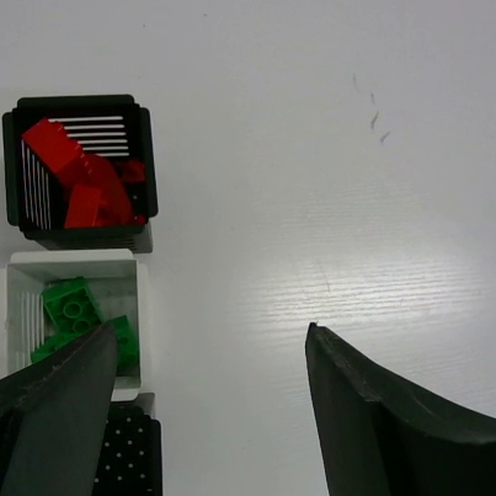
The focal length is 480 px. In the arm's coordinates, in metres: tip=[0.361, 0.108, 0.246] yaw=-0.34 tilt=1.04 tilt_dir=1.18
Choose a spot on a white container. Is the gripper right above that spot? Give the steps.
White container: pixel (22, 296)
Where the gripper would land: (193, 351)
Offset right in the image ≈ -0.107 m
Offset up in the image ≈ 0.033 m
Image right, in the arm's axes = (cos(yaw), sin(yaw)) = (cos(-0.34), sin(-0.34)) = (0.943, -0.333)
Image up, in the arm's axes = (-sin(yaw), cos(yaw)) = (0.333, 0.943)
Move = offset right × image right + offset up × image up = -0.107 × (0.943, -0.333) + 0.033 × (0.333, 0.943) = (-0.090, 0.067) m
Target = tip + move = (0.361, 0.108) + (-0.090, 0.067) = (0.271, 0.175) m
Distance to move = √((-0.090)² + 0.067²) = 0.112 m
Lined up (within 0.02 m)? 0.112 ≥ 0.02, so no
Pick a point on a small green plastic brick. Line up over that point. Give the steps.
Small green plastic brick: pixel (72, 308)
Where the gripper would land: (193, 351)
Offset right in the image ≈ -0.088 m
Offset up in the image ≈ 0.031 m
Image right, in the arm's axes = (cos(yaw), sin(yaw)) = (cos(-0.34), sin(-0.34)) = (0.943, -0.333)
Image up, in the arm's axes = (-sin(yaw), cos(yaw)) = (0.333, 0.943)
Move = offset right × image right + offset up × image up = -0.088 × (0.943, -0.333) + 0.031 × (0.333, 0.943) = (-0.073, 0.059) m
Target = tip + move = (0.361, 0.108) + (-0.073, 0.059) = (0.288, 0.167) m
Distance to move = √((-0.073)² + 0.059²) = 0.094 m
Lined up already (within 0.02 m)? 0.094 ≥ 0.02, so no
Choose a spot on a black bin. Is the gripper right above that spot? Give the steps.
Black bin: pixel (110, 126)
Where the gripper would land: (193, 351)
Offset right in the image ≈ -0.057 m
Offset up in the image ≈ 0.143 m
Image right, in the arm's axes = (cos(yaw), sin(yaw)) = (cos(-0.34), sin(-0.34)) = (0.943, -0.333)
Image up, in the arm's axes = (-sin(yaw), cos(yaw)) = (0.333, 0.943)
Move = offset right × image right + offset up × image up = -0.057 × (0.943, -0.333) + 0.143 × (0.333, 0.943) = (-0.006, 0.154) m
Target = tip + move = (0.361, 0.108) + (-0.006, 0.154) = (0.355, 0.262) m
Distance to move = √((-0.006)² + 0.154²) = 0.154 m
Lined up (within 0.02 m)? 0.154 ≥ 0.02, so no
